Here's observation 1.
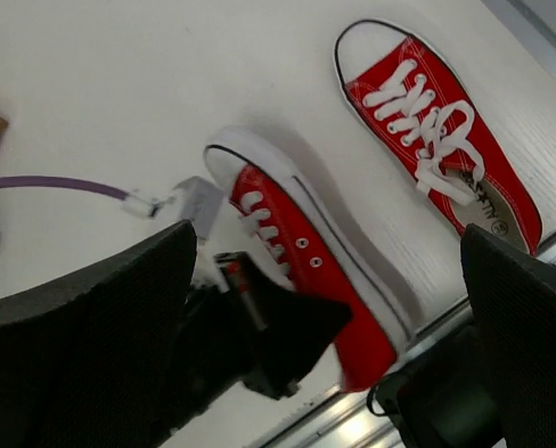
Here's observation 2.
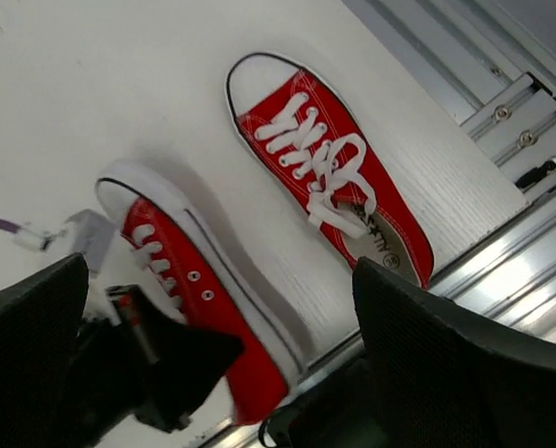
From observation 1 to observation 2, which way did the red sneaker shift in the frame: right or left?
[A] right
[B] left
[B]
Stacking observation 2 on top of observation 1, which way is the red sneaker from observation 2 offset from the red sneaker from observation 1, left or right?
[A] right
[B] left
[B]
